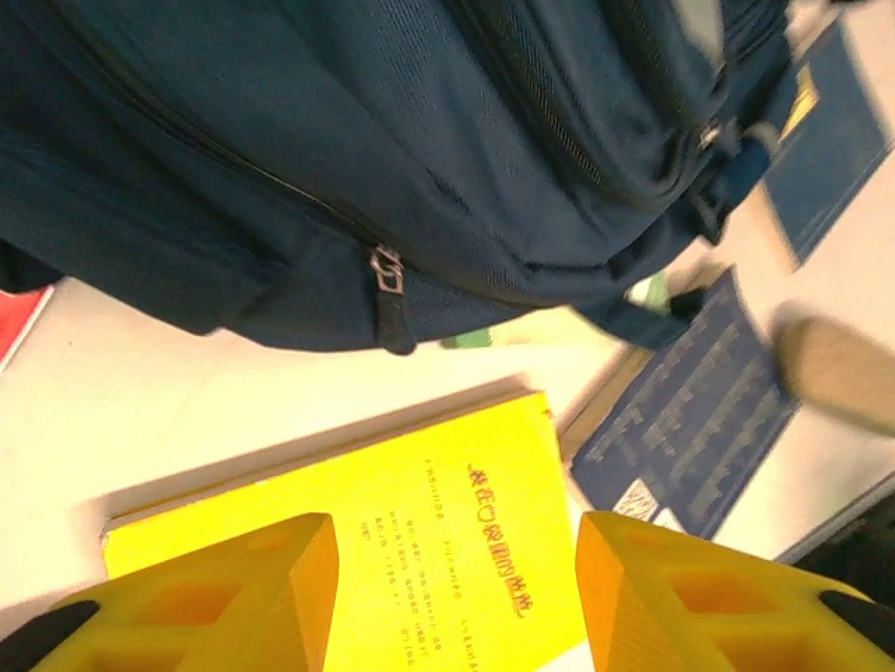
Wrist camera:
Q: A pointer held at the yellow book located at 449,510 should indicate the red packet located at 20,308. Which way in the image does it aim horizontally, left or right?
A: left
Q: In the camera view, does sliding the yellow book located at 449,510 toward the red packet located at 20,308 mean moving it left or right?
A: left
